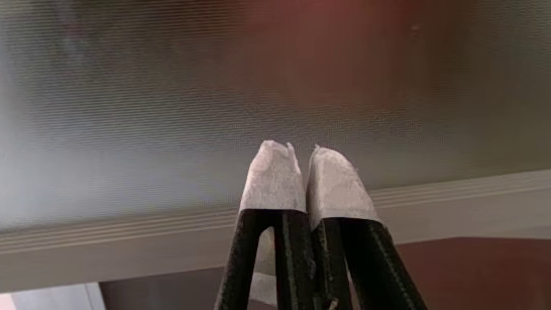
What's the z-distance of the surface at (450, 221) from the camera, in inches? 11.3 inches
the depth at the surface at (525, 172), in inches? 11.5 inches
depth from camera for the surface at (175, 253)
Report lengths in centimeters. 26.7 centimeters
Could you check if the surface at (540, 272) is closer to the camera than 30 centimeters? No
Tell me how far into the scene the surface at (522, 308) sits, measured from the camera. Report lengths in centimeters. 45.1 centimeters
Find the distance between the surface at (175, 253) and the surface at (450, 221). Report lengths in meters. 0.119 meters
